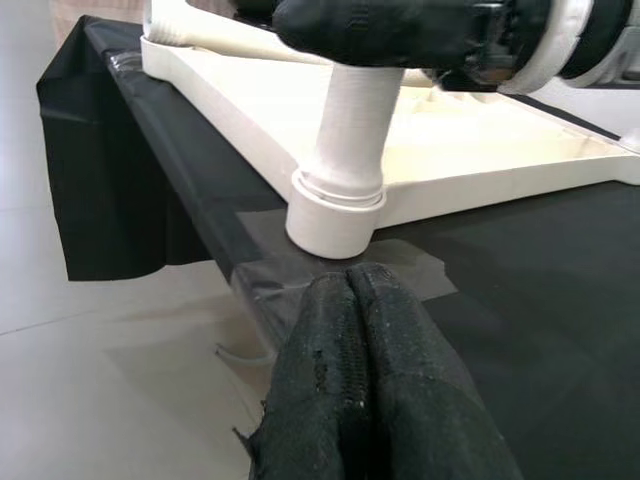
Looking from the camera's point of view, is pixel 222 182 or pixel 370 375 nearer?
pixel 370 375

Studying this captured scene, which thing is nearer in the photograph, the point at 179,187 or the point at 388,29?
the point at 388,29

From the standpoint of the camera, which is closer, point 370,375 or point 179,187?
point 370,375

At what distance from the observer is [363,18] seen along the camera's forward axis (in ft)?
0.391

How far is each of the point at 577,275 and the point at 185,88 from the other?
36.0 centimetres

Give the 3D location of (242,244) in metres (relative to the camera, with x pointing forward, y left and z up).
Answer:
(0.216, 0.044, -0.001)

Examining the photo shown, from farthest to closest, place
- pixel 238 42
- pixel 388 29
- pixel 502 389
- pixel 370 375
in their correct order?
pixel 238 42 > pixel 502 389 > pixel 388 29 > pixel 370 375

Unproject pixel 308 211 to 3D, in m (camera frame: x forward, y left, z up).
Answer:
(0.209, 0.009, 0.016)

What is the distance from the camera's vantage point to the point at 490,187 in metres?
0.301

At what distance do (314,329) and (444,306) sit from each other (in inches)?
5.83

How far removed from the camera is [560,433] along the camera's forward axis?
0.166 m

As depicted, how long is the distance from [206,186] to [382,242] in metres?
0.117

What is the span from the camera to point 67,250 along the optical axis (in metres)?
0.820

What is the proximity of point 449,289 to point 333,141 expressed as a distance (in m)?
0.098

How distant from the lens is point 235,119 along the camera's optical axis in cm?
29.5

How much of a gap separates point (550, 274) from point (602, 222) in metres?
0.140

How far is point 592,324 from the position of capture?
0.232 meters

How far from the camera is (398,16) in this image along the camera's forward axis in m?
0.121

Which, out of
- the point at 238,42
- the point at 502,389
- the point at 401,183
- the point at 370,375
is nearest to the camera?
the point at 370,375

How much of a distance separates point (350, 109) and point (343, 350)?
137 mm

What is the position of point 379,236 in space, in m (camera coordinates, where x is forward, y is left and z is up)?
(0.255, -0.034, 0.004)

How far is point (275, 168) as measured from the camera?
256 mm

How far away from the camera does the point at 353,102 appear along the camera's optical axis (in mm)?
177
